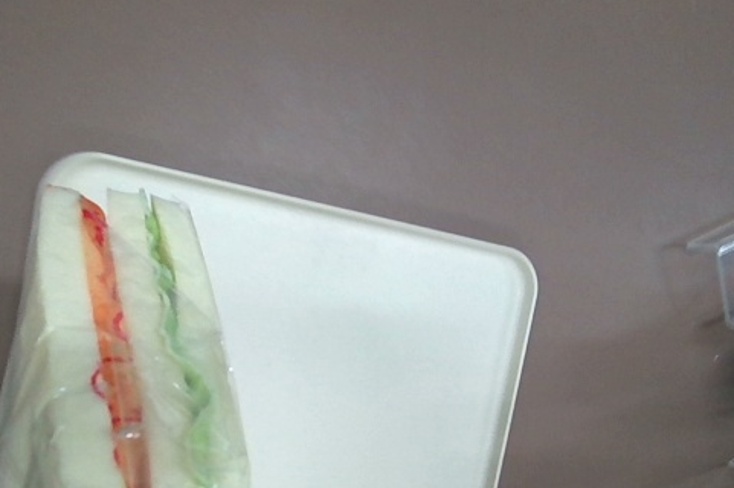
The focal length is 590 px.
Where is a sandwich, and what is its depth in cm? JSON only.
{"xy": [119, 479], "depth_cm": 12.7}
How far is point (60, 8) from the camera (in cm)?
37.0
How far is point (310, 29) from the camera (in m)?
0.42
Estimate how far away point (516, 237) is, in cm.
48.3
